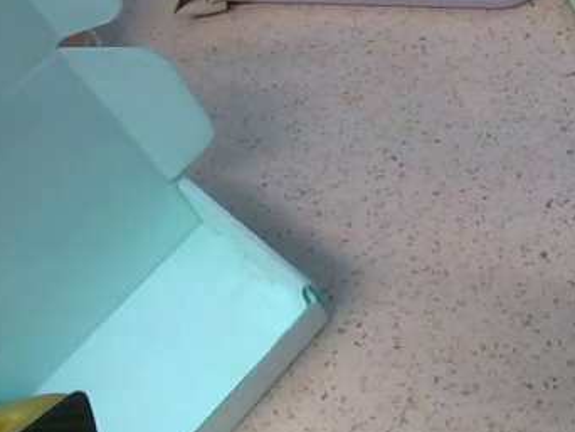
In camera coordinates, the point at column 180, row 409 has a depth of 346 millimeters.
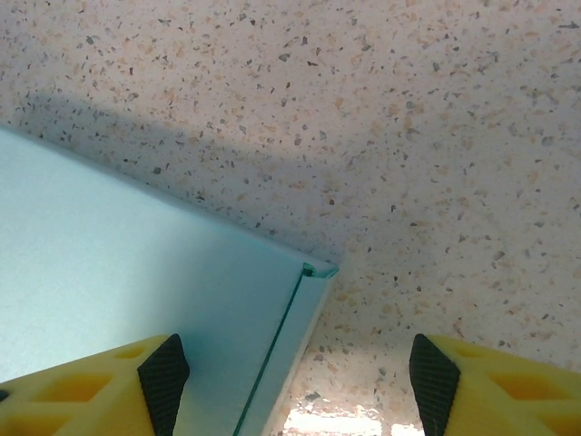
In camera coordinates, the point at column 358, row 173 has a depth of 130 millimeters.
